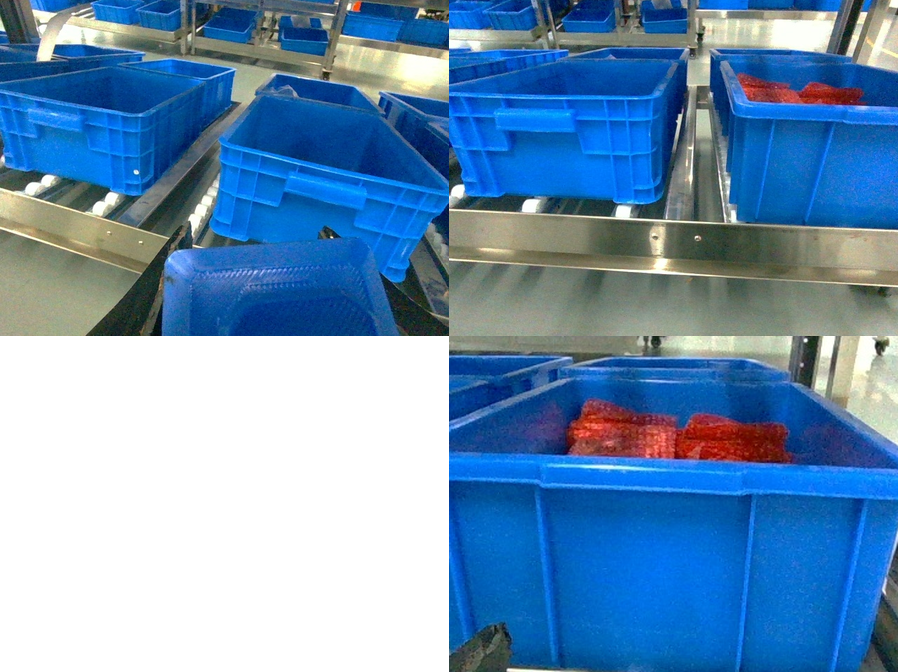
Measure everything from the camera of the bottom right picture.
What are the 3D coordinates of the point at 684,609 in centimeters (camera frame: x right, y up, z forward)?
(0.7, -7.4, 34.0)

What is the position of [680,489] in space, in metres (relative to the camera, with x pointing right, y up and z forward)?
(0.004, 0.008, 0.292)

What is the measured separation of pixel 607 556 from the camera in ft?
1.074

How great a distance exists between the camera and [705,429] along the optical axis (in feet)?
2.184

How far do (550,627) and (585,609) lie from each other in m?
0.029

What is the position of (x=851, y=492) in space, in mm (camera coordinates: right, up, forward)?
(104, 6, 292)

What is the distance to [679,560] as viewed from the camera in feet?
1.064

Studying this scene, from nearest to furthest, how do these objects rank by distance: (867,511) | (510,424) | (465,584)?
1. (867,511)
2. (465,584)
3. (510,424)

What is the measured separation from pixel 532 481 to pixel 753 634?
7.21 inches

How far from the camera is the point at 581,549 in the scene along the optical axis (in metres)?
0.327

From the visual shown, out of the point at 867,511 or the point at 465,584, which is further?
the point at 465,584

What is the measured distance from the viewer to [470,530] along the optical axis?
0.332m

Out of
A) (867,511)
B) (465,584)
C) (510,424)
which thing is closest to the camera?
(867,511)

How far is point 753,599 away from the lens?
0.333m

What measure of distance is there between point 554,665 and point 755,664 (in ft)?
0.485

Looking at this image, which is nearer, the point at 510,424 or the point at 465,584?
the point at 465,584

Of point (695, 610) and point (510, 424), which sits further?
point (510, 424)

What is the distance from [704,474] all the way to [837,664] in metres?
0.175

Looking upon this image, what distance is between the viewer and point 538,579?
34.1 cm

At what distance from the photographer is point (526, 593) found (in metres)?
0.347

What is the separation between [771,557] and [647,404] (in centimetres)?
48.5

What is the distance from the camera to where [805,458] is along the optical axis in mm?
582

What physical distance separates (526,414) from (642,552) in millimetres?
300
